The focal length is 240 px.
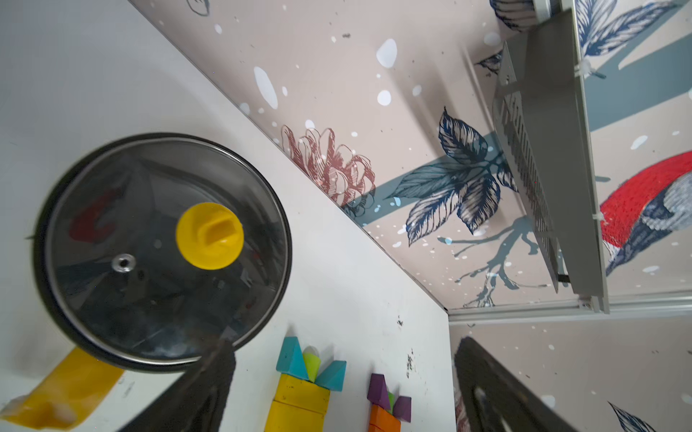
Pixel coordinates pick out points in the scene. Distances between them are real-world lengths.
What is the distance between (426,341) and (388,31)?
0.716 m

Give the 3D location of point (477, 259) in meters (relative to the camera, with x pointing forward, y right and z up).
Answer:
(0.678, 0.371, -0.127)

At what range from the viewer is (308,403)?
345 millimetres

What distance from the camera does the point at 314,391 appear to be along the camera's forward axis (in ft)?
1.173

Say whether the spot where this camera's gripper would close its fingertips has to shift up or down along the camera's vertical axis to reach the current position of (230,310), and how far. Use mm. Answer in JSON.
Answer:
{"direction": "down", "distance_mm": 23}

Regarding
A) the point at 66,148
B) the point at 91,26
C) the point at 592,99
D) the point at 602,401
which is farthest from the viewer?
the point at 602,401

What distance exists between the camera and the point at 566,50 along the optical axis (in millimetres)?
216

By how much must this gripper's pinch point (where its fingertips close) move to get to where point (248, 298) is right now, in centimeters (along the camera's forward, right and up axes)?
(11.3, -8.3, -2.0)

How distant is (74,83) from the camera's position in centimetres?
25.5

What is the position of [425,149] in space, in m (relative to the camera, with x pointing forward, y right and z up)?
(0.457, 0.152, 0.109)

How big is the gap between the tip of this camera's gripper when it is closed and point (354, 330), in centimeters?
42.6

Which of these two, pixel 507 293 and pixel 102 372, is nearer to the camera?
pixel 102 372

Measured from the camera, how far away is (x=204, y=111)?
36.2 centimetres

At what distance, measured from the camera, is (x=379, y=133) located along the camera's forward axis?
1.462ft

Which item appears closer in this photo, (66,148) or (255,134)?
(66,148)

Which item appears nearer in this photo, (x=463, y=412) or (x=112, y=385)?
(x=112, y=385)

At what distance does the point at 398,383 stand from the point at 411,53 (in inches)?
23.91

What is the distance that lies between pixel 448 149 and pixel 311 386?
17.05 inches

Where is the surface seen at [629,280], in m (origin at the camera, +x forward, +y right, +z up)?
(0.614, 0.723, -0.164)

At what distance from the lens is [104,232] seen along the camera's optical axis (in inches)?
5.84

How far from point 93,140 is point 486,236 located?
0.720 m

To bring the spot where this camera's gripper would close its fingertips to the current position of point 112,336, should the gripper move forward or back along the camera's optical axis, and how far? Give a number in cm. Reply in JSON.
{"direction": "forward", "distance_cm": 4.6}

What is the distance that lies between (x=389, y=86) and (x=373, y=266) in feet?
1.246

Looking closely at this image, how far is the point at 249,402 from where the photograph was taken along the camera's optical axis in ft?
0.986

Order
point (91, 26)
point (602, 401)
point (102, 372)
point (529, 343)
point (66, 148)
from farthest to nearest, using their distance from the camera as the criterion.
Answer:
point (529, 343)
point (602, 401)
point (91, 26)
point (66, 148)
point (102, 372)

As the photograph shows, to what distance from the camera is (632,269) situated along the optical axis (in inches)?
23.10

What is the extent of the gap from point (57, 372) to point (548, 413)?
0.704ft
